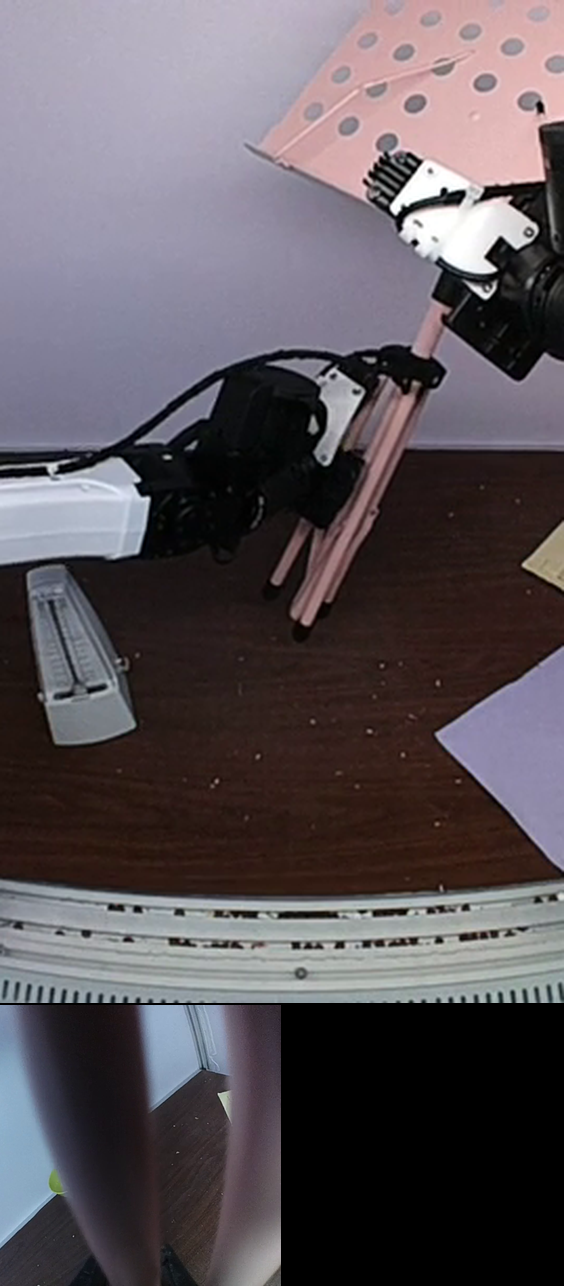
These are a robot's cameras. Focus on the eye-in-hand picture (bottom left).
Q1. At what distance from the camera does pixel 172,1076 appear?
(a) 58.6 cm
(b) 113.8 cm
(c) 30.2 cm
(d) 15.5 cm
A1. a

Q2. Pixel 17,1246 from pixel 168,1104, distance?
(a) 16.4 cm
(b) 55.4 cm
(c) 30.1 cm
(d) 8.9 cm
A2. b

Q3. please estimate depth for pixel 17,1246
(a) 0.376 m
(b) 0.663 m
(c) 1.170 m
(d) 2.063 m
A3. a

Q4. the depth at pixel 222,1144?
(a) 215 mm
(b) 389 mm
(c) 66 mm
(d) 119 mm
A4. b

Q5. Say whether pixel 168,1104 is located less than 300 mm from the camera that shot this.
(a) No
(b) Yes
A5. a

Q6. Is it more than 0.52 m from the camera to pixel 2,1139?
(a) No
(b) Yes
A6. a

